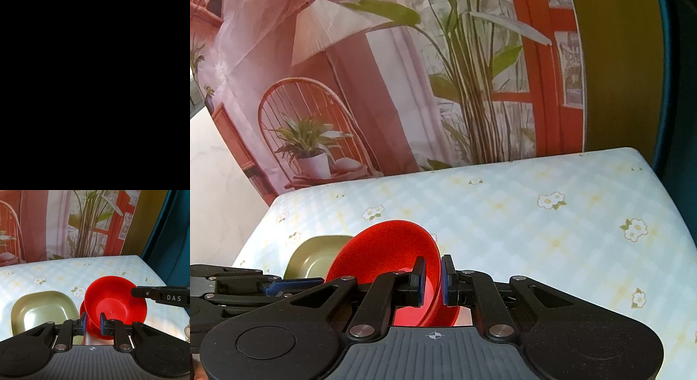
Along the viewing direction, how far away is the tabletop located at (51, 277)?
1) 168 centimetres
2) 97 centimetres
3) 32 centimetres
4) 56 centimetres

3)

What's the depth of the olive-green rounded-square shallow dish located at (42, 311) in this frame?
1) 22 centimetres
2) 12 centimetres

1)

What distance is there between the tabletop located at (51, 277) and the glossy red round plastic bowl located at (115, 301)?
1) 11 centimetres
2) 21 centimetres
3) 6 centimetres

2)

What depth would a depth sensor at the camera report for the glossy red round plastic bowl located at (115, 301)?
1) 21 centimetres
2) 47 centimetres

1)

camera to the point at (160, 244) distance pls
1) 199 centimetres
2) 125 centimetres
3) 49 centimetres
4) 78 centimetres

3)

the depth at the point at (81, 198)?
1) 31 centimetres
2) 57 centimetres

1)

